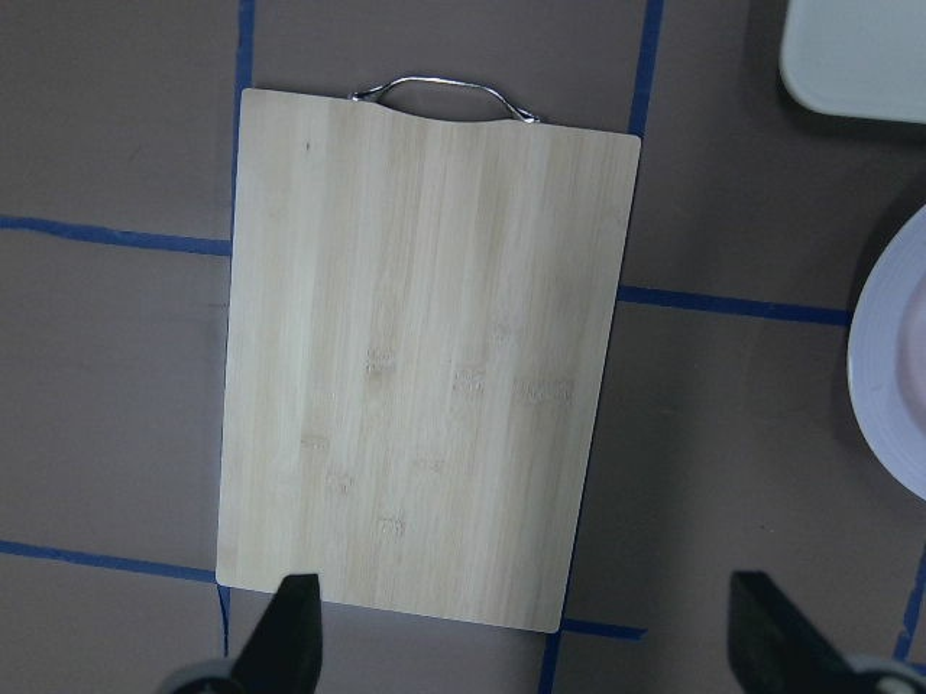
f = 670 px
How far to the left or right of where the gripper is pointing is the white round plate at <889, 324>?
[A] right: 9in [B] left: 9in
A
move needed by the fingertips to reach the light wooden cutting board at <426, 266>, gripper frame
[A] left: 2in, down: 3in, forward: 11in [B] right: 2in, up: 3in, forward: 11in [C] right: 2in, down: 3in, forward: 11in [D] left: 2in, up: 3in, forward: 11in
D
What forward distance along the approach axis separates the fingertips from the white round plate at <889, 324>?
[A] 4in [B] 6in [C] 9in
C
In this wrist-cam shot, should you move up or down to point straight at the white round plate at <889, 324>?
[A] down [B] up
B
